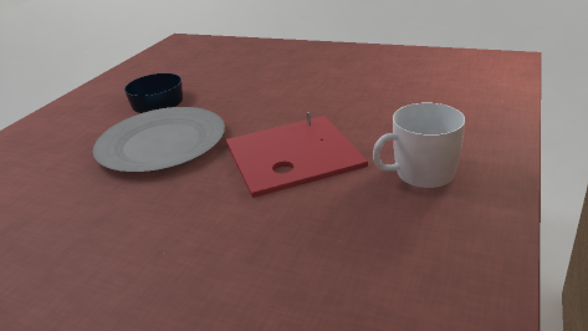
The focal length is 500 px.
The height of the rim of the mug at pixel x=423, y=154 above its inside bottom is 8.7 cm.
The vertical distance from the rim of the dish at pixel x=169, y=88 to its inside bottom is 3.4 cm.
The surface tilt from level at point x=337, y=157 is 0°.
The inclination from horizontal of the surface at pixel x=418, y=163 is 85°.
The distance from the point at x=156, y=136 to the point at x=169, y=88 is 20.6 cm.
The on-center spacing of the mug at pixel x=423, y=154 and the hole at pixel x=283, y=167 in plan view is 21.3 cm.
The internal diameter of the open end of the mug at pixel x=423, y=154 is 9.4 cm.
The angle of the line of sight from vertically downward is 58°.
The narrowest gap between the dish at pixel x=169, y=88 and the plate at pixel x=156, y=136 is 1.8 cm.
